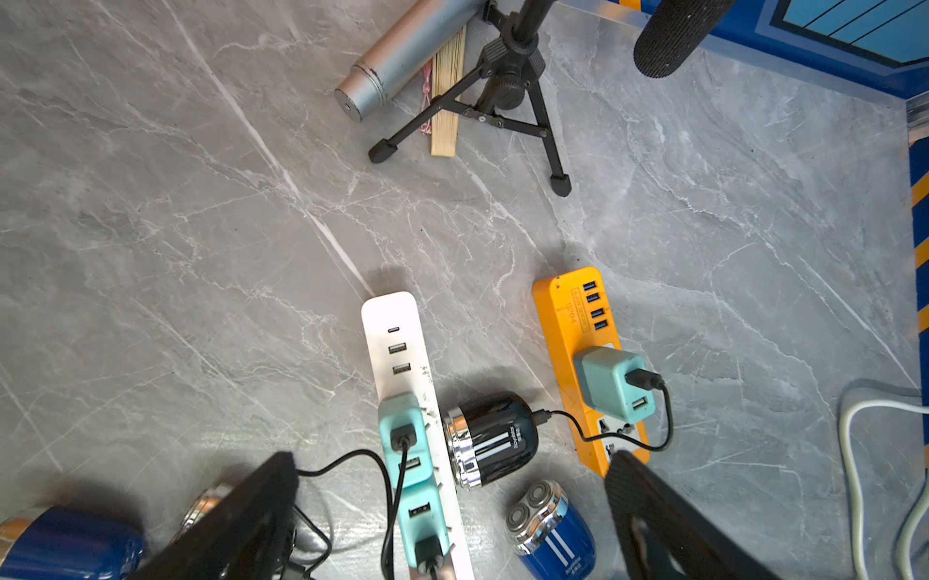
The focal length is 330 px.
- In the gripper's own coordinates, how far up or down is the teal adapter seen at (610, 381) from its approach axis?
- down 66 mm
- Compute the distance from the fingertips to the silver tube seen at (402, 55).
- about 254 mm
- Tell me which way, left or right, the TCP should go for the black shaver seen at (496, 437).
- right
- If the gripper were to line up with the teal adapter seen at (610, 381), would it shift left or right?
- right
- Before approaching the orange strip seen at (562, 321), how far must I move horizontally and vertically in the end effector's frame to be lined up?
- right 87 mm; down 54 mm
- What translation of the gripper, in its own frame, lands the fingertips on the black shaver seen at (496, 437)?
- right 31 mm; down 114 mm; forward 104 mm
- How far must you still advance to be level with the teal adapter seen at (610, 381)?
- about 106 mm
